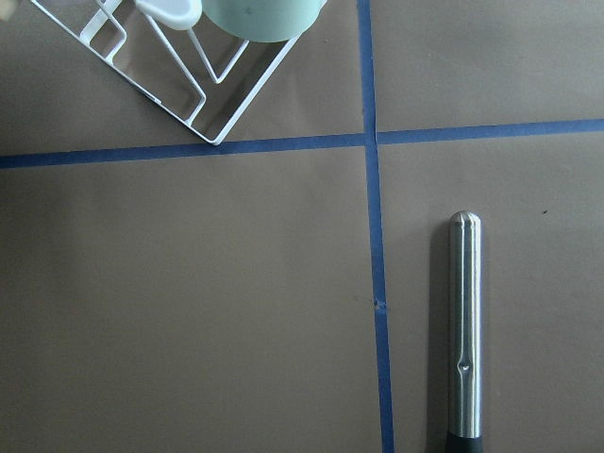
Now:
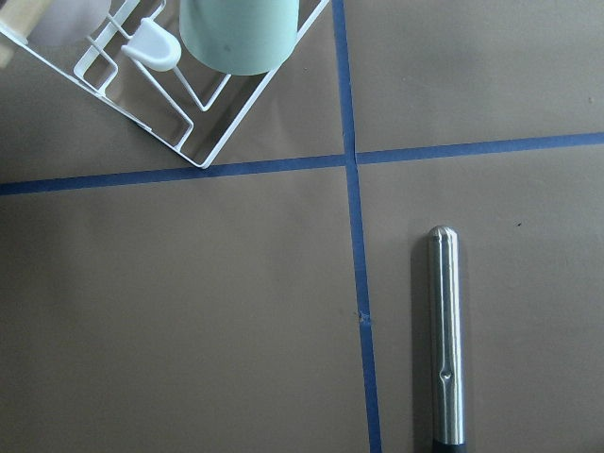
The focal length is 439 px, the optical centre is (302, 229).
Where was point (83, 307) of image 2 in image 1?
[87, 287]
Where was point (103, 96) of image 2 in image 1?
[110, 64]
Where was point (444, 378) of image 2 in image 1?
[461, 370]
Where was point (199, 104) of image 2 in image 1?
[213, 75]
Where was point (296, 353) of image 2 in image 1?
[308, 340]
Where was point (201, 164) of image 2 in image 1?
[213, 140]
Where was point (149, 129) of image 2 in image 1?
[159, 101]
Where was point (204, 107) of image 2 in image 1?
[218, 78]
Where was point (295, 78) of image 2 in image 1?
[314, 51]
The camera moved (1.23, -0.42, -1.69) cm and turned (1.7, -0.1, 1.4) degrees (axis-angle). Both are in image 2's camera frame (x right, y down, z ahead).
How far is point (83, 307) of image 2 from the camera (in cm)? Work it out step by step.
Match in image 1: (87, 287)
Lens distortion: small
Without the rotation = (87, 287) rotated by (-1.7, 0.1, -1.4) degrees = (89, 306)
Disparity in x = 89 - 83 = 6 px, too small to triangulate
Depth ≈ 36.4 cm
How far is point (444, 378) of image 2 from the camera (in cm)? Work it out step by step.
Match in image 1: (461, 370)
Lens distortion: small
Without the rotation = (461, 370) rotated by (-1.7, 0.1, -1.4) degrees = (467, 381)
Disparity in x = 467 - 444 = 23 px
Pixels from centre = 467 - 302 = 165 px
Depth = (focal length · move right - pixels from centre · move ahead) / disparity = (439 · 1.23 - 165 · (-1.69)) / 23 = (539.97 - (-278.85)) / 23 = 818.82 / 23 = 35.6 cm
